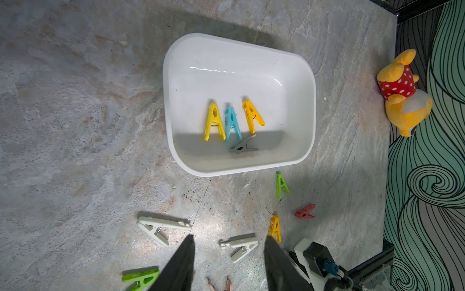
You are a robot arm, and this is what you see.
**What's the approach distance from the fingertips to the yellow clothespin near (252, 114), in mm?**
227 mm

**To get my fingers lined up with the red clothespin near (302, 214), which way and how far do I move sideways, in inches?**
6.6 in right

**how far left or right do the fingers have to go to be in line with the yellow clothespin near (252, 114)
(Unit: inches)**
1.7 in right

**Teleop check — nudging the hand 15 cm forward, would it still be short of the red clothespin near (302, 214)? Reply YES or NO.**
YES

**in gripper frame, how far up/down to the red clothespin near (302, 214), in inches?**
8.1 in down

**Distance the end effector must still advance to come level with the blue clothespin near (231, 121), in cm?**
20.8 cm

